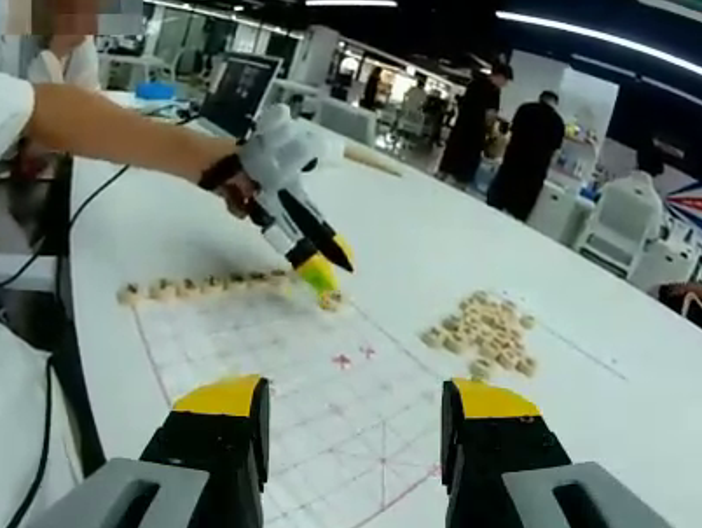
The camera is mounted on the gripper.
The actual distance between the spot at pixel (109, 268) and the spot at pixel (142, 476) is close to 37.4 centimetres.
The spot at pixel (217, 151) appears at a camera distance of 37.6 centimetres.
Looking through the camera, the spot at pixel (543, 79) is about 397.4 centimetres away.
